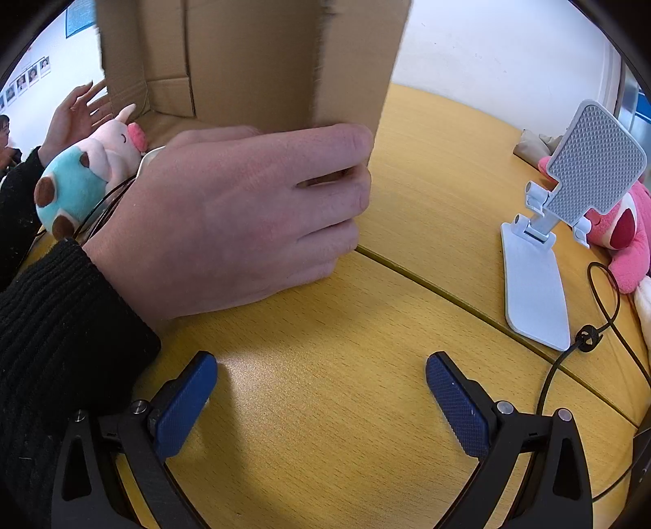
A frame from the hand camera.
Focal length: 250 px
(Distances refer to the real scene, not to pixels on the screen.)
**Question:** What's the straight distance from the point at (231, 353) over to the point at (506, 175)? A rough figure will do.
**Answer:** 372 millimetres

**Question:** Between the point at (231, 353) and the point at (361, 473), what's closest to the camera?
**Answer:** The point at (361, 473)

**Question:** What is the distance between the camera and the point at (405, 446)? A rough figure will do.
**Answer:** 102 millimetres

